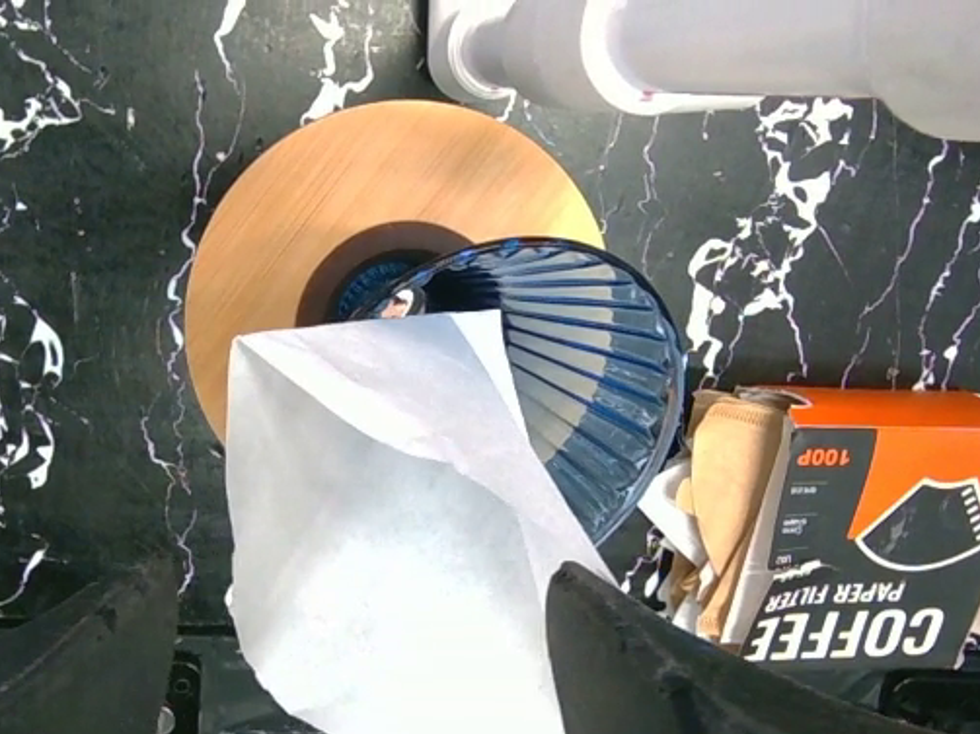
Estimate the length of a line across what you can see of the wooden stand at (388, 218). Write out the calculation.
Real size ≈ 10.2 cm
Edges: (186, 322), (535, 144)
Size in the image = √((535 − 186)² + (322 − 144)²) = 392 px
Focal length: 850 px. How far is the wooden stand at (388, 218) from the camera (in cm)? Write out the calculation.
Distance = focal length × real size ÷ size in the image = 850 × 10.2 ÷ 392 = 22.1 cm
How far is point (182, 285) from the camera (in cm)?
35.9
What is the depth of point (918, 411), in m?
0.39
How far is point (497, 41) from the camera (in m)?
0.25
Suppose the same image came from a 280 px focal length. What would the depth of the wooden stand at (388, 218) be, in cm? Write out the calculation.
Distance = focal length × real size ÷ size in the image = 280 × 10.2 ÷ 392 = 7.3 cm
